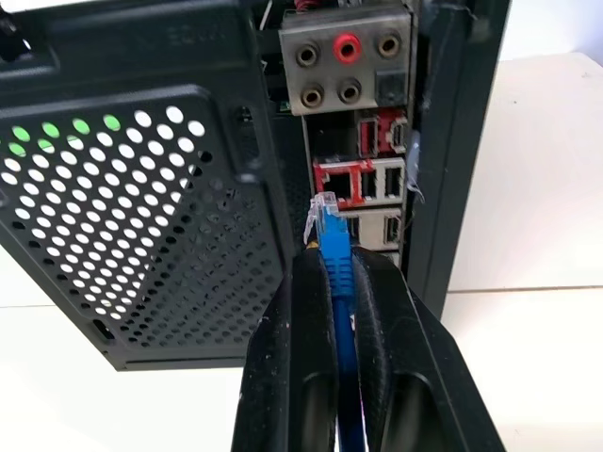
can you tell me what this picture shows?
a black gripper is holding a blue network cable with a clear plug up to the ports on a black computer case, which has a perforated panel on the left.
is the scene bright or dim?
it's brightly lit, with the white background looking washed out in places.
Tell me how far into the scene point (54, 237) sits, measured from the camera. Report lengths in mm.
I'd estimate 154 millimetres.
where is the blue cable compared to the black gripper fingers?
the blue cable is held between the two black gripper fingers.
